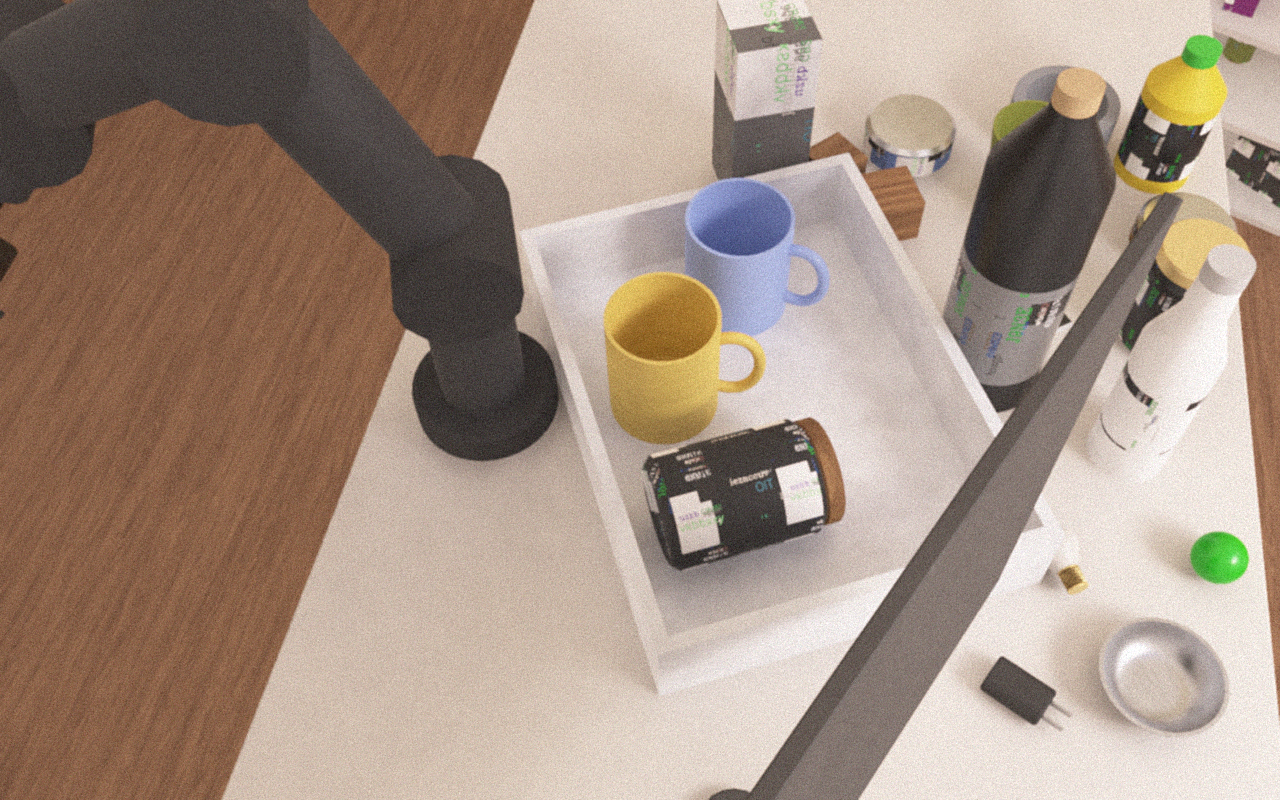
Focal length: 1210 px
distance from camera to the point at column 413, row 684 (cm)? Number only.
88.3
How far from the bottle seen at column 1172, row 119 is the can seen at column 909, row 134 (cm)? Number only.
22.7
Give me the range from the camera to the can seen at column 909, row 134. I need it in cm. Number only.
114.0
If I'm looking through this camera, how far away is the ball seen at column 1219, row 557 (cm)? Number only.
88.2
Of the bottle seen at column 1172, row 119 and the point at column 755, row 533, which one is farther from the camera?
bottle seen at column 1172, row 119
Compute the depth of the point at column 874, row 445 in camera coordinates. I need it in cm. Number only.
98.4
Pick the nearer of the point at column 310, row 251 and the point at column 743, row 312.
point at column 743, row 312
